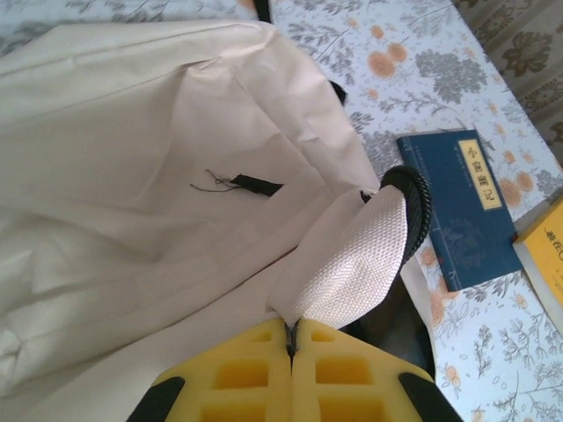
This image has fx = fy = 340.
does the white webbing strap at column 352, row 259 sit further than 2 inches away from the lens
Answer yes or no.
yes
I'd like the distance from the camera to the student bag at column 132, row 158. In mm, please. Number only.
293
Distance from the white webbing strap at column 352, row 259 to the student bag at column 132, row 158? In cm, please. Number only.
25.4
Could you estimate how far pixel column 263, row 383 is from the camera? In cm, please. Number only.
7.1
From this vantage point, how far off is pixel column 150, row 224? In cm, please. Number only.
27.4
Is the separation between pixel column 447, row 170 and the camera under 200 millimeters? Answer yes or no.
no
